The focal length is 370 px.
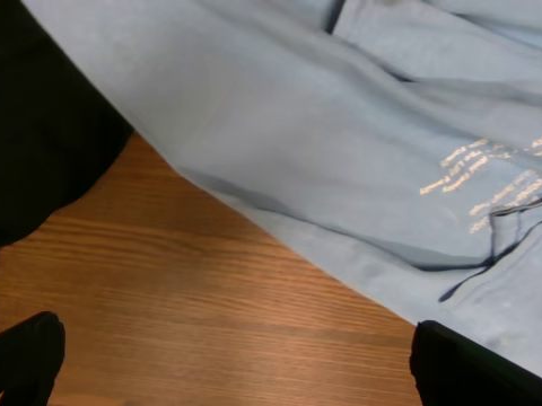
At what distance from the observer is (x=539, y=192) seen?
28.7cm

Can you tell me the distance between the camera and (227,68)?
249 millimetres

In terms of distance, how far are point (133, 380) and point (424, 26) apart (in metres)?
0.35

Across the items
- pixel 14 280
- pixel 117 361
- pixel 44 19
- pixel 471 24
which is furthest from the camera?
pixel 117 361

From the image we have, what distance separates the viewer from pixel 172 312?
29.2 cm

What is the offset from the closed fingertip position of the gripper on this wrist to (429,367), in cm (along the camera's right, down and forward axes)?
(4.7, 0.5, -0.4)

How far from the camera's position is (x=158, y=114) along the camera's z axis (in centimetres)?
25.2

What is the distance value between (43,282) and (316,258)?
218 mm

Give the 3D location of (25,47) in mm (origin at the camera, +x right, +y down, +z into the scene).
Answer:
(-154, -98, 217)

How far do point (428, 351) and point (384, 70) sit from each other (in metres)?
0.21

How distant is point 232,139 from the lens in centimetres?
26.0

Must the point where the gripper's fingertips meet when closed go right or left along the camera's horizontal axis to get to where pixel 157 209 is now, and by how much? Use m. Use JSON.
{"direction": "left", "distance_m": 0.076}

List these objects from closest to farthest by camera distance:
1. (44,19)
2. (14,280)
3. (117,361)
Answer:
(44,19), (14,280), (117,361)

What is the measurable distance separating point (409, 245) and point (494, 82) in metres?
0.13

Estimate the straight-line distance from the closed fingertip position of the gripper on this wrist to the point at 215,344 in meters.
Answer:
0.23

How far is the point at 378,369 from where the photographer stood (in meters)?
0.32

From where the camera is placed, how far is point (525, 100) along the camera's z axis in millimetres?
269

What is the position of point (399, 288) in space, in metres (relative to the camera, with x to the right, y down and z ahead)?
(0.101, 0.068, 0.299)

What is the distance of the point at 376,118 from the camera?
0.868 ft

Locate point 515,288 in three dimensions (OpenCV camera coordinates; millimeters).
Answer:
(193, 68, 306)

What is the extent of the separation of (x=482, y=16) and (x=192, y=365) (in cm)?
33.8

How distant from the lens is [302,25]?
9.67 inches

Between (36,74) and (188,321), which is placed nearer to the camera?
(36,74)

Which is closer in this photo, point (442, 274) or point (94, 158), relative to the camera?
point (94, 158)

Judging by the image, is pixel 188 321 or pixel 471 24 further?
pixel 188 321

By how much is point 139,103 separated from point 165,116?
0.79 inches

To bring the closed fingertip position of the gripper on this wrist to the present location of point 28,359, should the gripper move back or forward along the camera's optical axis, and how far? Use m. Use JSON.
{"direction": "back", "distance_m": 0.019}
